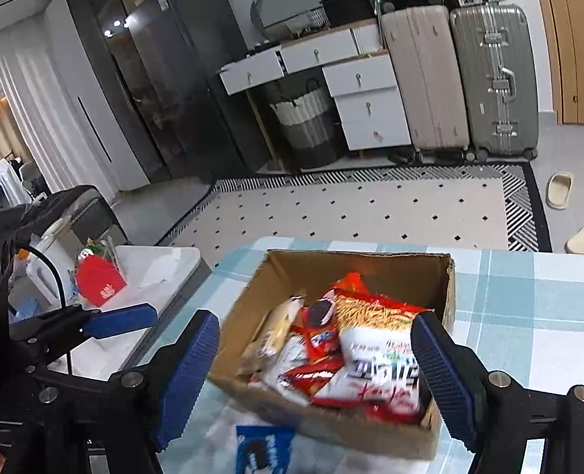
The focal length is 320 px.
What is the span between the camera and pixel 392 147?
1959 mm

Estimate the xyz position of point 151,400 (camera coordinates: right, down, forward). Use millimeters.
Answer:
(-38, 43, 71)

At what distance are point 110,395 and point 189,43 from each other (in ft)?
8.357

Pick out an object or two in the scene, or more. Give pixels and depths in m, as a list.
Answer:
- white side table (156, 265): 0.918 m
- blue Oreo packet (262, 459): 0.266 m

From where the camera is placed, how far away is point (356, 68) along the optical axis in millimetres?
1610

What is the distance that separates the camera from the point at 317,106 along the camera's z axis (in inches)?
78.15

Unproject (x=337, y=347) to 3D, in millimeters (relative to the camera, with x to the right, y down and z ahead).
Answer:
(38, 94, 257)

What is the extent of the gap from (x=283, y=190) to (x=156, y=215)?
49.76 inches

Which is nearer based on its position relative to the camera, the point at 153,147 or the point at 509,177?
the point at 509,177

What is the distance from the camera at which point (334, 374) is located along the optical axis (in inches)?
8.84

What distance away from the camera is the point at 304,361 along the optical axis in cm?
26.6

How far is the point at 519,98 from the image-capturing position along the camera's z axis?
119.3 cm

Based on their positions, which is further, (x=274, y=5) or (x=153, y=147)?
(x=153, y=147)

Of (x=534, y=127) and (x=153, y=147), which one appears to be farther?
(x=153, y=147)

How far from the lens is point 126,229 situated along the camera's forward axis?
2.705 metres

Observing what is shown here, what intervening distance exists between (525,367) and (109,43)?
3.351m

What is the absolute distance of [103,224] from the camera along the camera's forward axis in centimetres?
187.4
